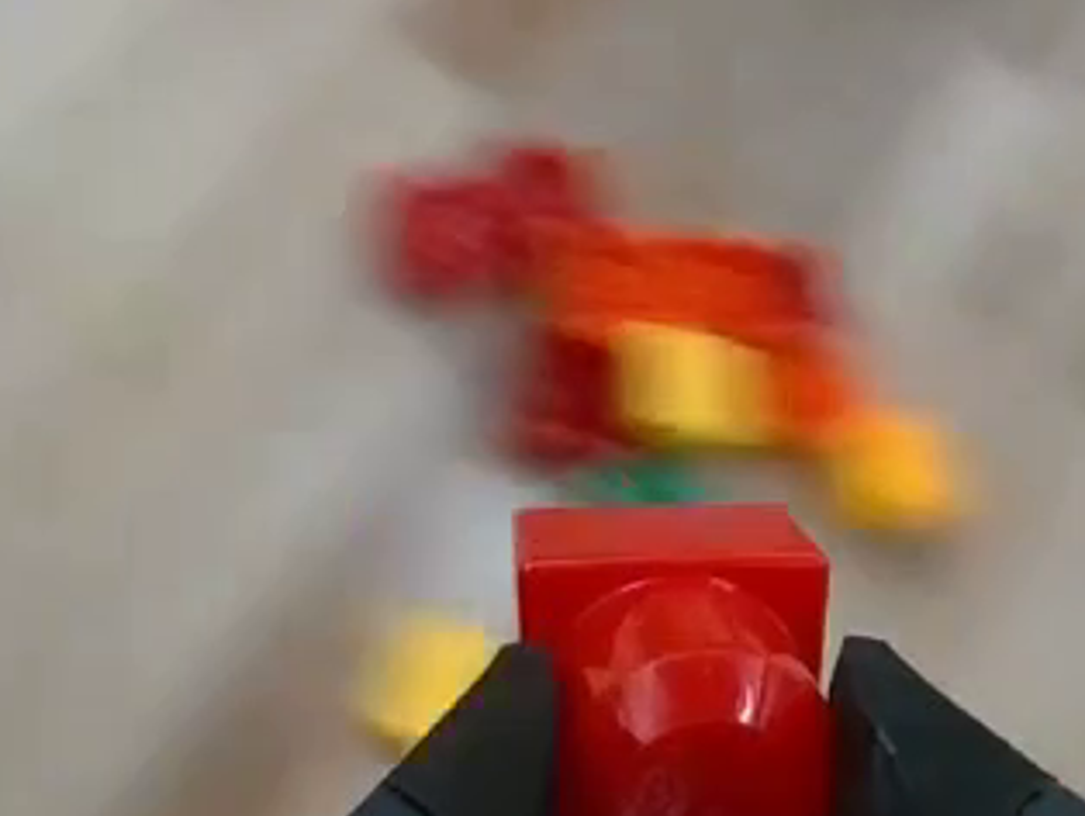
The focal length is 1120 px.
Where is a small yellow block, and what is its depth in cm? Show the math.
Pixel: (692, 378)
Edge pixels: (616, 385), (772, 385)
Apparent span = 772 - 616 = 156 px
Real span ≈ 4.7 cm
Depth = focal length × real span / apparent span = 1120 × 4.7 / 156 = 33.7 cm
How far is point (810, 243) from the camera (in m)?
0.38
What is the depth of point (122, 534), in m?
0.29
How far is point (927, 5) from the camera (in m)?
0.42
